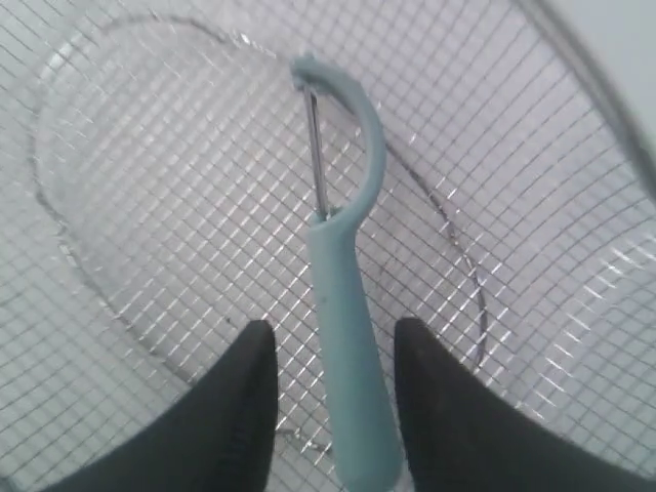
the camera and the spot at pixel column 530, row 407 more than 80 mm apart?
Yep.
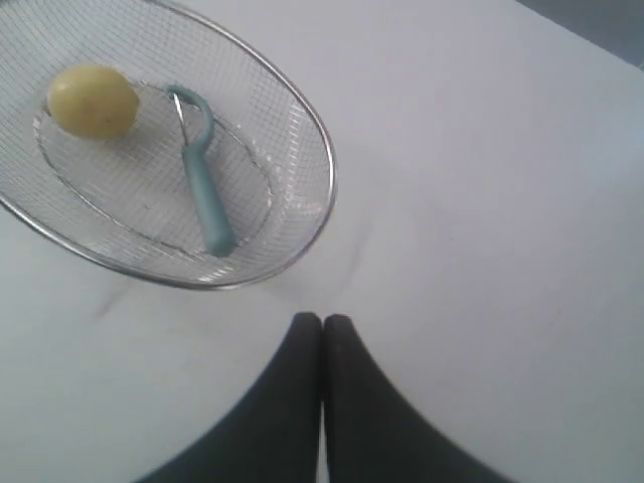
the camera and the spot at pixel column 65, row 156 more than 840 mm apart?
Nope.
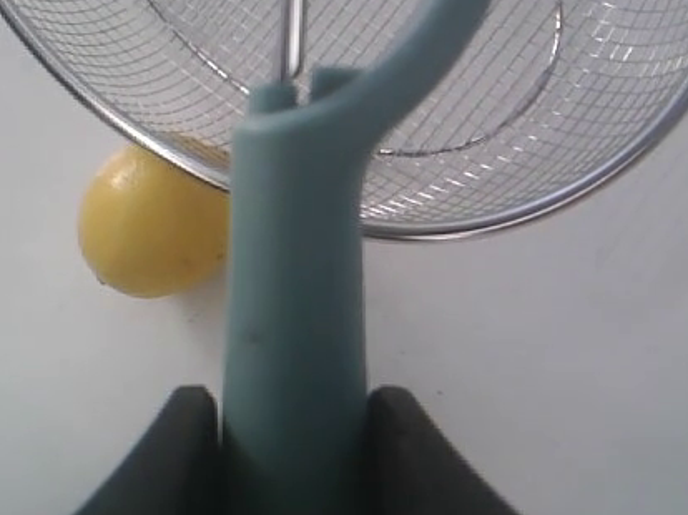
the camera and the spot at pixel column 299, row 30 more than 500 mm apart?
Nope.
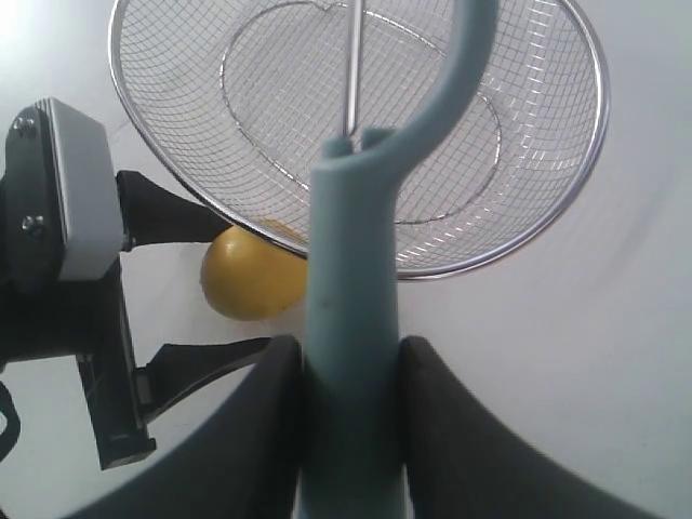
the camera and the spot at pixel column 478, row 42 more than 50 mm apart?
Yep.
